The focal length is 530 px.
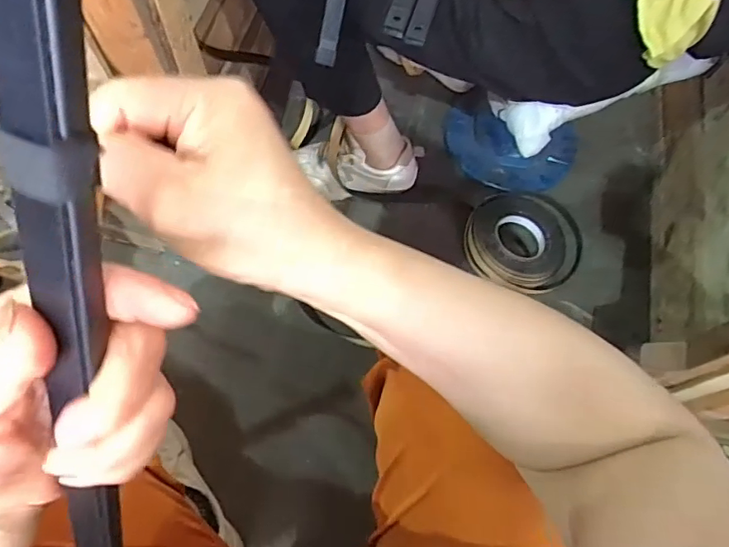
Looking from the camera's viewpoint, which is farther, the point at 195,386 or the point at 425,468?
the point at 195,386

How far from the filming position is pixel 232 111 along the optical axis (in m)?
0.190

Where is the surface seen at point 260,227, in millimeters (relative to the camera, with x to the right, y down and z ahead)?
(-37, -16, 191)

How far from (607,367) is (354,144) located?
616 millimetres

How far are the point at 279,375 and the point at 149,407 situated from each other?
57.6 centimetres

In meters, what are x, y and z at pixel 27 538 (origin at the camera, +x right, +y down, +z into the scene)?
(-0.147, 0.116, 0.234)

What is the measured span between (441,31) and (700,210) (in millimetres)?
468

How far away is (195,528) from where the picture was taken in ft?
1.314

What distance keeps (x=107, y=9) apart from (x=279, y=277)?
34.6cm

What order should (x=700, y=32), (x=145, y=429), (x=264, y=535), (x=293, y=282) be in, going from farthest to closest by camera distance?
(x=264, y=535) → (x=700, y=32) → (x=293, y=282) → (x=145, y=429)

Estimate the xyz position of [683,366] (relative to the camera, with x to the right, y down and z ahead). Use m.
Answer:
(0.367, 0.107, 0.615)

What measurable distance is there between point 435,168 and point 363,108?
205 mm

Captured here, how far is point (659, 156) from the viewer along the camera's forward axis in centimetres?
89.6

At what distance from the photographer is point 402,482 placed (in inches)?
13.99

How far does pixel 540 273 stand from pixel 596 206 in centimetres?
16.6

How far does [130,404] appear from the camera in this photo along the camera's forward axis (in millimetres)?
179

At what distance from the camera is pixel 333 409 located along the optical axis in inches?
28.23

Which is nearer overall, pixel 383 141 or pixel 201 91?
pixel 201 91

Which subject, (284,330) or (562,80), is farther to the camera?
(284,330)

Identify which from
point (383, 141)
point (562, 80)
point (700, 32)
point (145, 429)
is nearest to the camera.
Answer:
point (145, 429)

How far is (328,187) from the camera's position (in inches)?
33.36

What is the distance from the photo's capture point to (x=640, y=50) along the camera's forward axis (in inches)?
19.10

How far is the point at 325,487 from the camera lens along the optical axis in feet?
2.267
